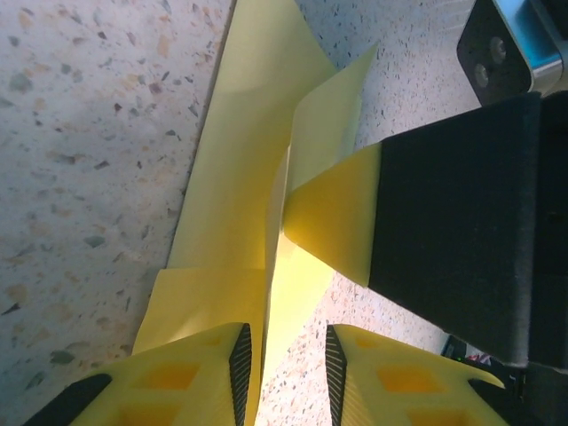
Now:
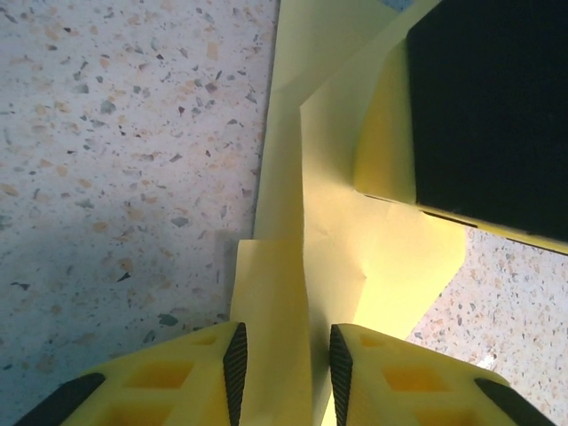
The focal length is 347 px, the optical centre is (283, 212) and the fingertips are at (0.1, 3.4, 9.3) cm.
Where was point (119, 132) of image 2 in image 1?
[32, 120]
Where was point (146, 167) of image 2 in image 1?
[64, 171]
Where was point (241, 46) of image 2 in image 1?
[194, 50]
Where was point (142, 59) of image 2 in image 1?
[79, 31]
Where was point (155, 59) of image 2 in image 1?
[96, 37]
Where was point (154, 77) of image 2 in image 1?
[91, 59]
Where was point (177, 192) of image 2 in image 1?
[97, 205]
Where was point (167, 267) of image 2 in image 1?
[70, 295]
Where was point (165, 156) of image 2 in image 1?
[89, 161]
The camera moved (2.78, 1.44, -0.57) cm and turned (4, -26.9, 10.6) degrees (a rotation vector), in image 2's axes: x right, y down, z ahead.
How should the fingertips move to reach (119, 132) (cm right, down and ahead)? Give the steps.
In image 1: (32, 120)
Lens distortion: small
With the camera's turn undone = (32, 120) rotated by (-4, 26.9, -10.6) degrees = (221, 185)
Parallax in x = 221 - 119 = 102 px
Pixels from centre = 221 - 283 = -62 px
Depth = (focal length × move right - pixels from centre × move ahead) / parallax = (347 × 2.78 - (-62) × (-0.57)) / 102 = (964.66 - 35.34) / 102 = 929.32 / 102 = 9.1 cm
Right of the camera = (x - centre x) × depth / focal length = (119 - 283) × 9.1 / 347 = -4.3 cm
Down from the camera = (y - centre y) × depth / focal length = (132 - 212) × 9.1 / 347 = -2.1 cm
From the fingertips = (right, down, depth) - fingertips = (-4.3, -2.1, 9.1) - (0.1, 3.4, 9.3) = (-4.4, -5.5, -0.2) cm
Would the fingertips close on that exact spot? no
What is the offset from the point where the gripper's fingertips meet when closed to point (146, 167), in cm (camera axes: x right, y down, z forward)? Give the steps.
In image 1: (64, 171)
Lens distortion: small
With the camera's turn undone = (64, 171) rotated by (-4, 26.9, -10.6) degrees = (249, 221)
Parallax in x = 249 - 146 = 103 px
Pixels from centre = 249 - 283 = -34 px
Depth = (focal length × move right - pixels from centre × move ahead) / parallax = (347 × 2.78 - (-34) × (-0.57)) / 103 = (964.66 - 19.38) / 103 = 945.28 / 103 = 9.2 cm
Right of the camera = (x - centre x) × depth / focal length = (146 - 283) × 9.2 / 347 = -3.6 cm
Down from the camera = (y - centre y) × depth / focal length = (167 - 212) × 9.2 / 347 = -1.2 cm
From the fingertips = (right, down, depth) - fingertips = (-3.6, -1.2, 9.2) - (0.1, 3.4, 9.3) = (-3.7, -4.6, -0.1) cm
Would the fingertips close on that exact spot? no
